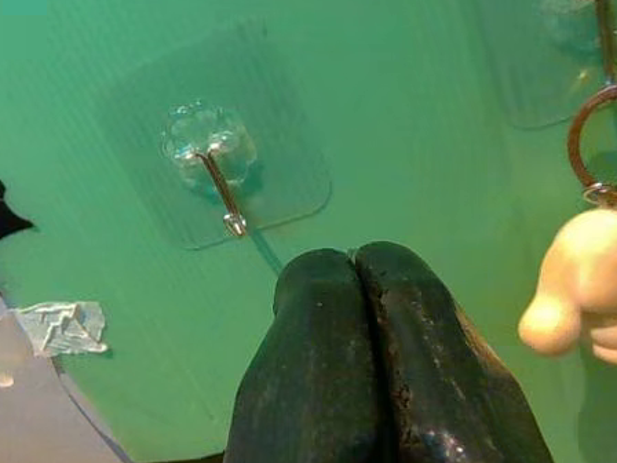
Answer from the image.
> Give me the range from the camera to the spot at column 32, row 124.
162 mm
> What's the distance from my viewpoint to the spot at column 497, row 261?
166 mm
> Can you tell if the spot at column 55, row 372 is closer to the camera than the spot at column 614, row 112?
no
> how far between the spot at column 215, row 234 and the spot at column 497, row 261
86 mm
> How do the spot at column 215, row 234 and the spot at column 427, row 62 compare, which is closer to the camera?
the spot at column 427, row 62
